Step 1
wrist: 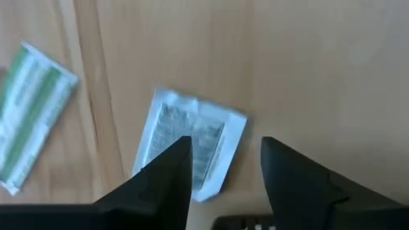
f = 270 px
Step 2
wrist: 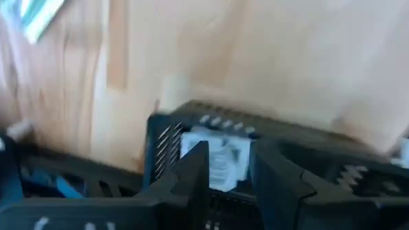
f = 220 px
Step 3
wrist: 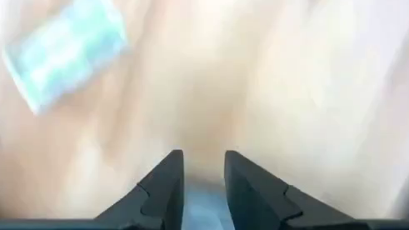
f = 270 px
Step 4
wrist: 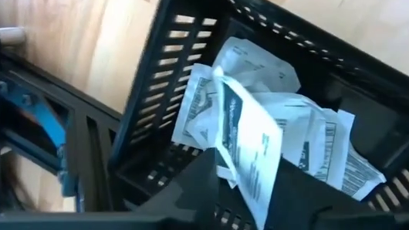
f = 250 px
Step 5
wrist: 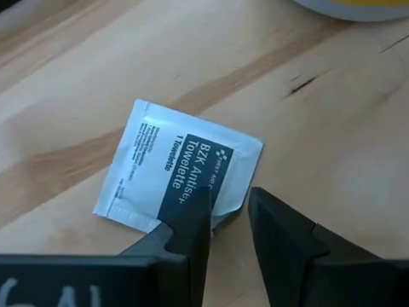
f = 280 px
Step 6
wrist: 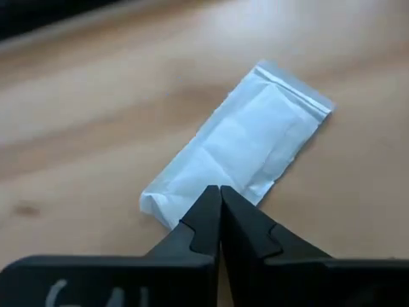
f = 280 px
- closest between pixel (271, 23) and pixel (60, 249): Pixel (60, 249)
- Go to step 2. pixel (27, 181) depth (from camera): 8.4 inches
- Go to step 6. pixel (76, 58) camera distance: 5.0 inches
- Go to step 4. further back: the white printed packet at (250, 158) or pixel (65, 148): Pixel (65, 148)
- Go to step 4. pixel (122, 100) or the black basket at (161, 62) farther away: Pixel (122, 100)
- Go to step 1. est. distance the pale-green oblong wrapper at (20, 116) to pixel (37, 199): 2.1 inches
